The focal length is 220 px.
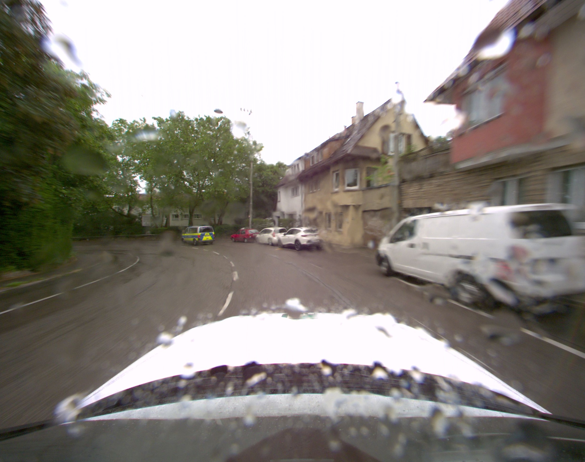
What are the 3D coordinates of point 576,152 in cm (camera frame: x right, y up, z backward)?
(654, 178, -512)

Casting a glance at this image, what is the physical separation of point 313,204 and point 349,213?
5.89 meters

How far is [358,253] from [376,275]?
16.2 ft

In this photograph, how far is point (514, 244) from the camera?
347 centimetres

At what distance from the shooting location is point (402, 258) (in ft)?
19.2

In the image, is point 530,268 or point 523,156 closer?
point 530,268

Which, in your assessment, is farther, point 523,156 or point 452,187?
point 452,187

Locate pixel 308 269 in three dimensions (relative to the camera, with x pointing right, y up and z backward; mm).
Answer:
(422, -1446, -7986)

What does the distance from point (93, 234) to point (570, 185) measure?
51803 millimetres

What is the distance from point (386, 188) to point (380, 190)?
0.46 metres

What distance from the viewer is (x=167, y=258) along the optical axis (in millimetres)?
14343

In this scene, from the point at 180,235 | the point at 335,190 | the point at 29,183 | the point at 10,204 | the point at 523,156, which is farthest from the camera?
the point at 180,235

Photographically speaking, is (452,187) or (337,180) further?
(337,180)

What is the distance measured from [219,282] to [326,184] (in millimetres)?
13184

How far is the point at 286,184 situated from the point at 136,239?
1100 inches

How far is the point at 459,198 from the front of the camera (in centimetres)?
849

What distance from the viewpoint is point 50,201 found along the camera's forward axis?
9.77m

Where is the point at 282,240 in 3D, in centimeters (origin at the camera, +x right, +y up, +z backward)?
(-103, -78, -1598)

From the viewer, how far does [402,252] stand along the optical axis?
588 centimetres

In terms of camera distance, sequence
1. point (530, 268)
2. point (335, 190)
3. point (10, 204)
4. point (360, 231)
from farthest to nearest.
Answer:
1. point (335, 190)
2. point (360, 231)
3. point (10, 204)
4. point (530, 268)

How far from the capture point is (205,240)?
21.9 m

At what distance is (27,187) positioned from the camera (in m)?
7.01

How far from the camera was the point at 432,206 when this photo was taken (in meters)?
9.69
